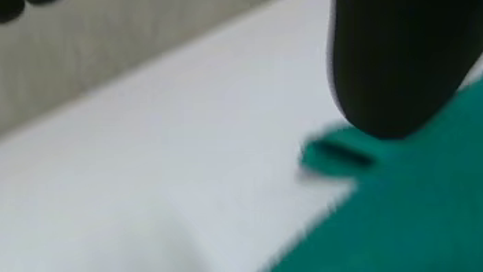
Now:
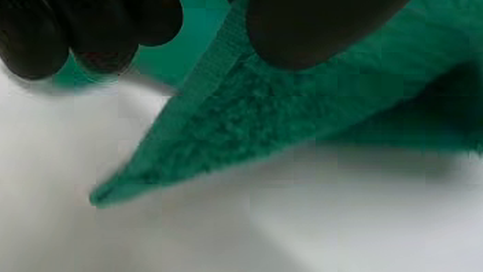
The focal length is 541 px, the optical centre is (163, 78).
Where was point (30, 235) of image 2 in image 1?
out of view
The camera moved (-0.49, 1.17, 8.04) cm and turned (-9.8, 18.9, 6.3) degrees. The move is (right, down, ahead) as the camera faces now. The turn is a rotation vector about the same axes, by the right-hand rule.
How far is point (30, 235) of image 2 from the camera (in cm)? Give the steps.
Match in image 1: out of view, so can't triangulate
Estimated depth ≈ 24.3 cm
